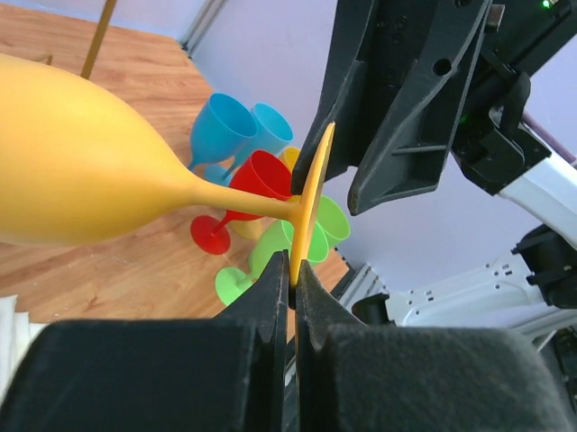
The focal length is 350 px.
From this vantage point, how far off is the spot at (470, 19)? [centimetres] Answer in JSON.
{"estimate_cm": 15.7}

What's the distance to the spot at (507, 220) from the camera position? [centimetres] Answer in JSON.
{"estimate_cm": 71.1}

Of the spot at (390, 361) and the spot at (143, 77), which sits deeper in the scene? Answer in JSON.
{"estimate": "spot at (143, 77)"}

Of the spot at (316, 34) and the spot at (419, 80), which has the smaller depth? Answer in JSON.
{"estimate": "spot at (419, 80)"}

how about the spot at (522, 132), is it farther than 22 cm from the camera
Answer in JSON.
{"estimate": true}

